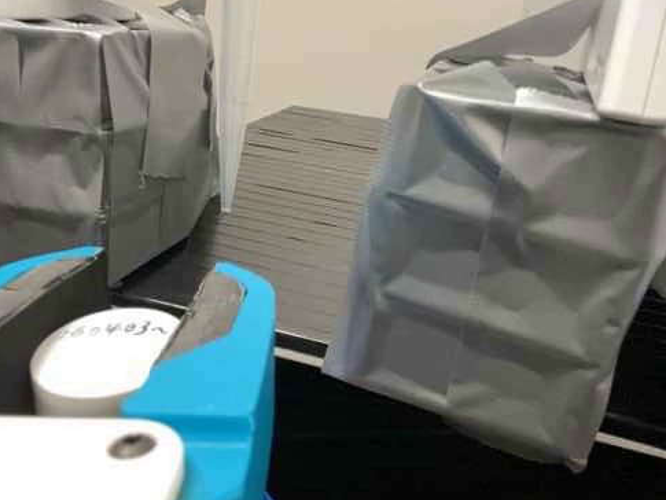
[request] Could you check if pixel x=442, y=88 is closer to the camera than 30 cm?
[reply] yes
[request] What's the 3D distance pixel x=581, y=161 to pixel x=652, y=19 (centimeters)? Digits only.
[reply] 3.8
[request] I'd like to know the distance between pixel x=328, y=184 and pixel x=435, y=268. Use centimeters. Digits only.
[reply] 25.5
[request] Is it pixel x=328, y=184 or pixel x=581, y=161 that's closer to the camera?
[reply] pixel x=581, y=161
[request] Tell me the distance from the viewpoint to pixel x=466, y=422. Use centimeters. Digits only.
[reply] 21.0
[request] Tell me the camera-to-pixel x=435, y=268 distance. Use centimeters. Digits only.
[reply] 19.3
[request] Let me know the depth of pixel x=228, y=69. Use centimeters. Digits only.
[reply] 19.0
